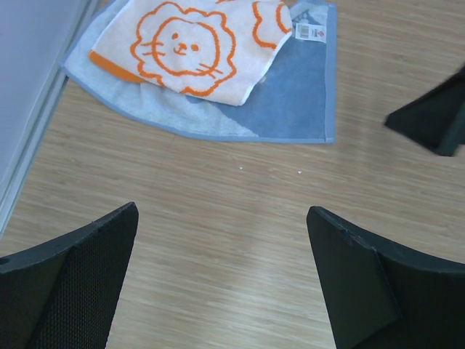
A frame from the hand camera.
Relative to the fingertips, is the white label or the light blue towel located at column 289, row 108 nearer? light blue towel
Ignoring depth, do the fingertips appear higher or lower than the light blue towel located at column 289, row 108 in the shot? lower
